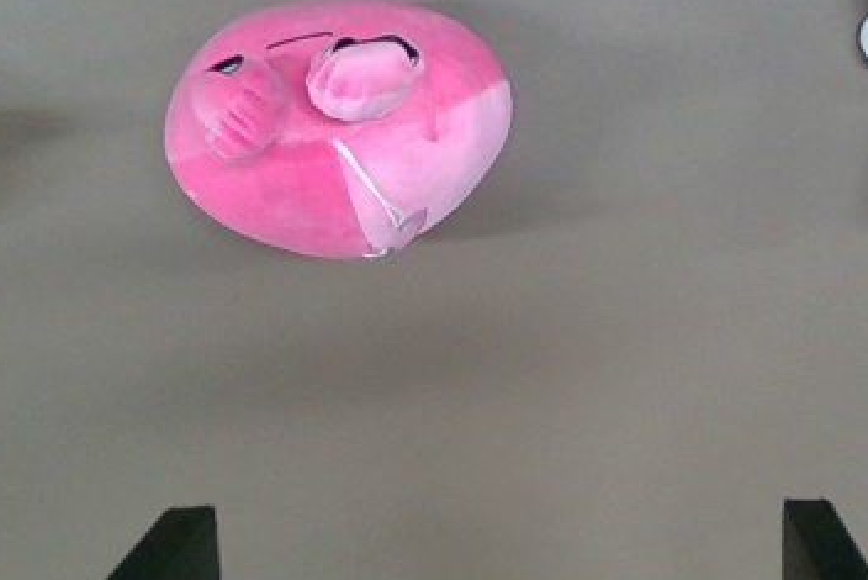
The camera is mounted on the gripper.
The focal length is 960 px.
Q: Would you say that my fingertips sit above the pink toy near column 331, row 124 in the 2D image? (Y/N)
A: N.
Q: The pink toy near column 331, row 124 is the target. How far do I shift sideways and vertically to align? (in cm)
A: Left by 9.9 centimeters and up by 4.8 centimeters.
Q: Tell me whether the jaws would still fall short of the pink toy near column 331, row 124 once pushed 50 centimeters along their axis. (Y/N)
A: N.
